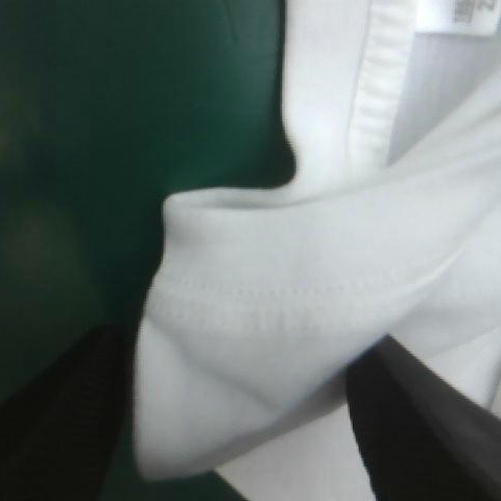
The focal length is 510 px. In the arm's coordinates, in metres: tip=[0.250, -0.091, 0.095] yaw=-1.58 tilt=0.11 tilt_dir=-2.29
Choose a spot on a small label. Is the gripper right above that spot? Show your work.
Small label: at (438, 20)
Going straight down, the gripper lands at: (242, 360)
Error right in the picture ≈ 0.039 m
Error up in the picture ≈ 0.072 m
Picture right, in the arm's axes = (cos(yaw), sin(yaw)) = (cos(-1.58), sin(-1.58)) = (-0.009, -1.000)
Picture up, in the arm's axes = (-sin(yaw), cos(yaw)) = (1.000, -0.009)
Move = error right × picture right + error up × picture up = 0.039 × (-0.009, -1.000) + 0.072 × (1.000, -0.009) = (0.072, -0.040) m
New position = tip + move = (0.250, -0.091) + (0.072, -0.040) = (0.322, -0.131) m
Length of the move = √(0.072² + (-0.040)²) = 0.082 m
Lined up (within 0.02 m)? 0.082 ≥ 0.02, so no
